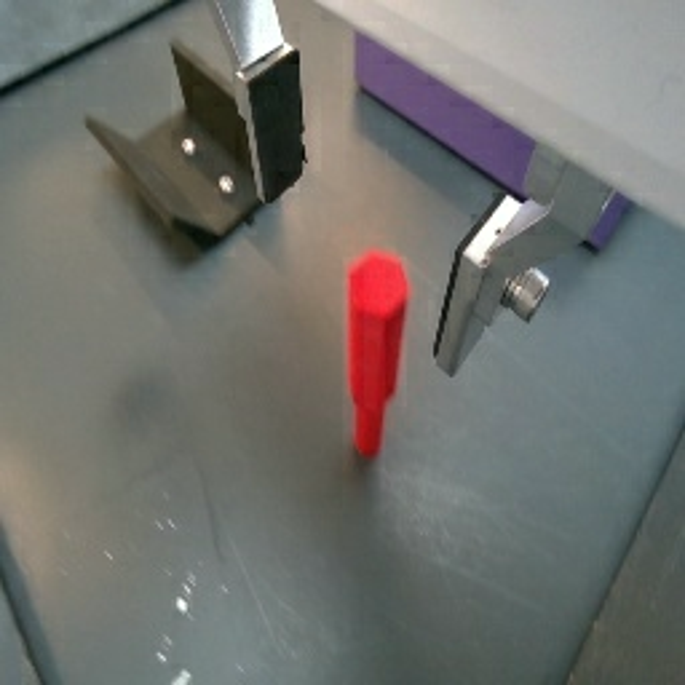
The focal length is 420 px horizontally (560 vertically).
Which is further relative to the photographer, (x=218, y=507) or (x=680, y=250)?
(x=680, y=250)

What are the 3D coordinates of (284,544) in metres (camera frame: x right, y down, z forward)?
(-0.025, 0.075, 0.206)

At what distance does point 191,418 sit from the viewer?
23.8cm

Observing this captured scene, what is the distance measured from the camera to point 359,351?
0.523ft

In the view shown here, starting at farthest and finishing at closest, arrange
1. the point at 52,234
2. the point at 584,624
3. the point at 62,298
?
the point at 52,234 → the point at 62,298 → the point at 584,624

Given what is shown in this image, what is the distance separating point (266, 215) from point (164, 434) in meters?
0.140

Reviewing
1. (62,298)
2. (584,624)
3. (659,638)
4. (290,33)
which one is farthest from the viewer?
(290,33)

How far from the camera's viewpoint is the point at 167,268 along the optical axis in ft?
0.946

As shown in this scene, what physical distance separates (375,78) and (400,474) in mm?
262

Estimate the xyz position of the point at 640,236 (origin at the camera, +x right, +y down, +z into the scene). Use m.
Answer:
(0.215, -0.056, 0.290)

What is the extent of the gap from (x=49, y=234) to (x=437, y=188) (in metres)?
0.291

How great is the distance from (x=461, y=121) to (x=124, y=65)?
327 mm

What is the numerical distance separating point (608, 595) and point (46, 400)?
1.016 feet

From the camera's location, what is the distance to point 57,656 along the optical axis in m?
0.187

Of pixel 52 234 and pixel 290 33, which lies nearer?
pixel 52 234

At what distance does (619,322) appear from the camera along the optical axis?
0.849 feet

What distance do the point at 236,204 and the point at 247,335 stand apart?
8.7cm

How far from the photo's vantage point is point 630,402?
23.5 cm

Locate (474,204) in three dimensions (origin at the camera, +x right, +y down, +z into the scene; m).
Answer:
(0.104, -0.077, 0.309)

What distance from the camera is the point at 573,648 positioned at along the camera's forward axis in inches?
7.23

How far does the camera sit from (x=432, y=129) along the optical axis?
33.8cm

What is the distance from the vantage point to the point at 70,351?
260 mm

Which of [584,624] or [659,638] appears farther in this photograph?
[584,624]
